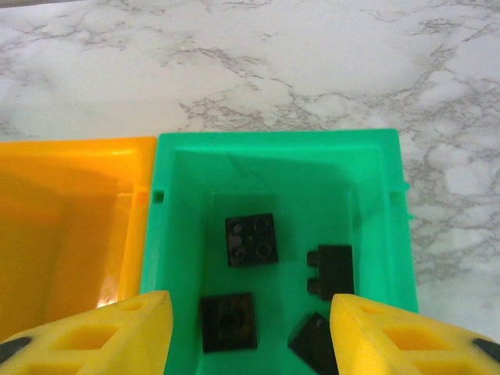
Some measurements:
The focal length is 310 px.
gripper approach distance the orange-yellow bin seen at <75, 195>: 5.7 inches
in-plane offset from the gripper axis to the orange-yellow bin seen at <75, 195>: 5.5 inches left and 1.3 inches down
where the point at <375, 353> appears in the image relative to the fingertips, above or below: below
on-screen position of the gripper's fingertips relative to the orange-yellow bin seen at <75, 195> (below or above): below
